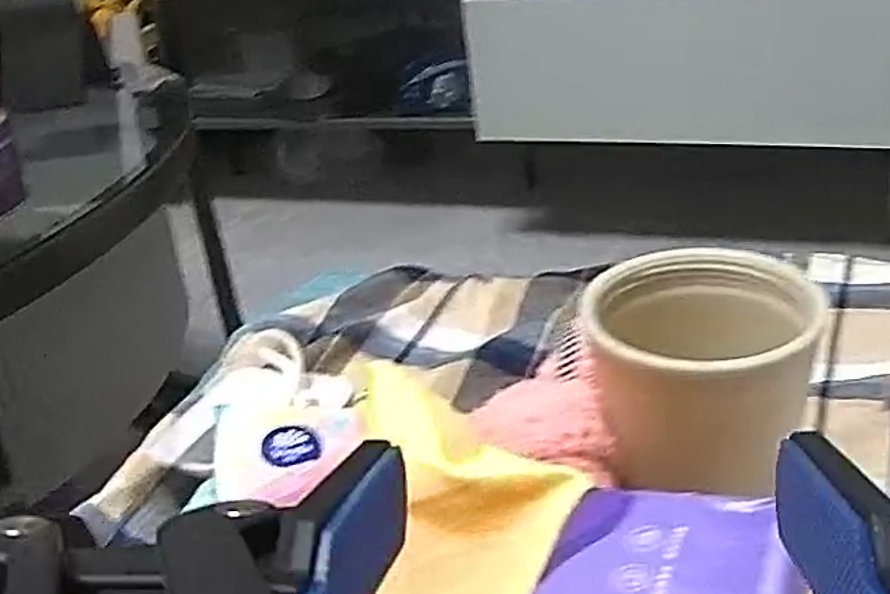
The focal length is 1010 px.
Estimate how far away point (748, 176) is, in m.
1.629
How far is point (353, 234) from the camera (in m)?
1.550
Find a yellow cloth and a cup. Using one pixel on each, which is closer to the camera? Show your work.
Yellow cloth: at (485, 510), depth: about 26.8 cm
Cup: at (704, 307), depth: about 38.2 cm
Compare the depths: 26.8 < 38.2
Closer: yellow cloth
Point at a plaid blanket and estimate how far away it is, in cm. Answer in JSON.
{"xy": [470, 332], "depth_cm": 53.2}
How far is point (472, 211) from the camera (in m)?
1.596
